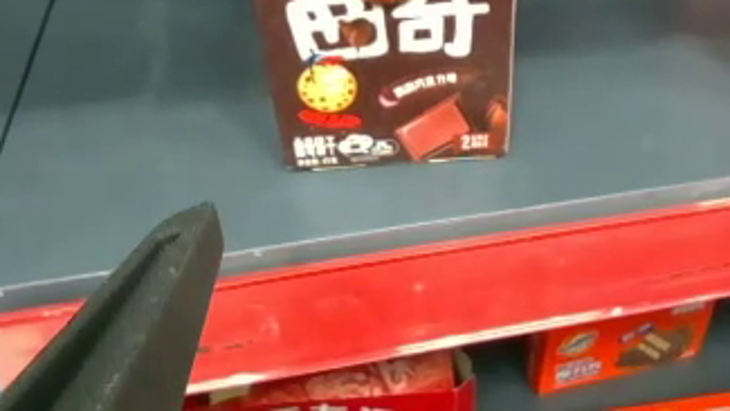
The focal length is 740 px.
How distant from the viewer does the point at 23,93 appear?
36.8 centimetres

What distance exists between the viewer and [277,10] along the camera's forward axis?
0.848 ft

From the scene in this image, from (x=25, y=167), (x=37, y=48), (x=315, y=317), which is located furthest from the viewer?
(x=37, y=48)

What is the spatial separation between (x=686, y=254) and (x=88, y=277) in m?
0.220

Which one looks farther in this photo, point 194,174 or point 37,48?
point 37,48

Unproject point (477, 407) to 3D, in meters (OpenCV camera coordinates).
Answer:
(0.105, 0.188, 0.664)

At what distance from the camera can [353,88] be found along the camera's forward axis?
0.908 ft

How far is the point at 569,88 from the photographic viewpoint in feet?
1.086

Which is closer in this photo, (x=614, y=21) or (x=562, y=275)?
(x=562, y=275)

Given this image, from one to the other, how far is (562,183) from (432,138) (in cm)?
5.4

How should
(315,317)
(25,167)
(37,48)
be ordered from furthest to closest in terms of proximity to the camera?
(37,48) → (25,167) → (315,317)

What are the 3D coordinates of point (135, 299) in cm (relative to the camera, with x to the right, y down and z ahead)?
(-3.0, 1.3, 10.1)

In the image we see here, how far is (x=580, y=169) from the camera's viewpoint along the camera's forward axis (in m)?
0.286

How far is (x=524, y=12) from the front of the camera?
392 millimetres

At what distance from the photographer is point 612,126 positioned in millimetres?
305

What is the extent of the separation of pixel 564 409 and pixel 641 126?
42.1 cm

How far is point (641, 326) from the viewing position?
0.636 metres

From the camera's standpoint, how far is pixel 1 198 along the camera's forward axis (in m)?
0.309

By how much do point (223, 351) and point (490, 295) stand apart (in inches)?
3.86

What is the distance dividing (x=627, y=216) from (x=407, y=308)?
9.1cm

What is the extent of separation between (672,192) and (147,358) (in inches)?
9.14

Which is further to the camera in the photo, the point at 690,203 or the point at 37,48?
the point at 37,48

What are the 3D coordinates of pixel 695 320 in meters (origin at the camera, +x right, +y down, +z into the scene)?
(0.311, 0.107, 0.650)
